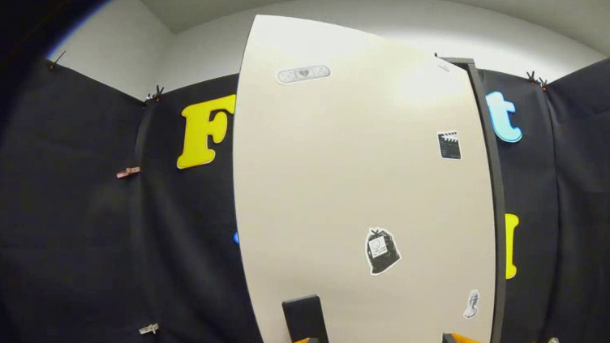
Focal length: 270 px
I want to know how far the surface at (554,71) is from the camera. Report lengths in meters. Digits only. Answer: 0.854
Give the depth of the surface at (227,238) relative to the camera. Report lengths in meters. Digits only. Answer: 0.877
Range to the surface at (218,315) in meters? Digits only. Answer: 0.770
